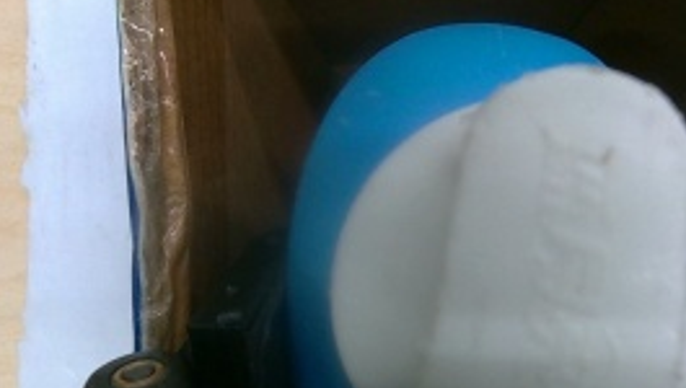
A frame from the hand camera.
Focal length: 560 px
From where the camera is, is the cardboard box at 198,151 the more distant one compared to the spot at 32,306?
no
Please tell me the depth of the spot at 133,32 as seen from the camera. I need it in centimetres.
approx. 8.0 cm
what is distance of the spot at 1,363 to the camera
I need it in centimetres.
approx. 27.9 cm
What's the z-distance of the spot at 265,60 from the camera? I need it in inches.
approx. 4.6 in
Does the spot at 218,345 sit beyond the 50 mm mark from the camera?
yes
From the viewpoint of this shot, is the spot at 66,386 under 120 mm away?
no
